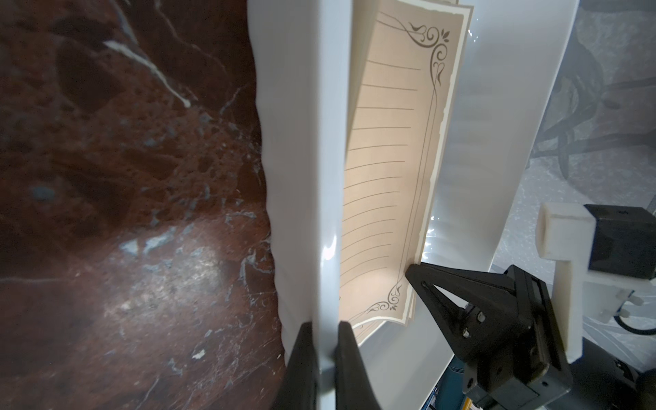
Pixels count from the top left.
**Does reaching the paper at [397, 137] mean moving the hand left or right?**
Going by the photo, right.

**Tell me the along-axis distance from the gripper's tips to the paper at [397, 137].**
0.114 m along the approach axis.

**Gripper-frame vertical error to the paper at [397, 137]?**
The gripper should go 0.051 m up.

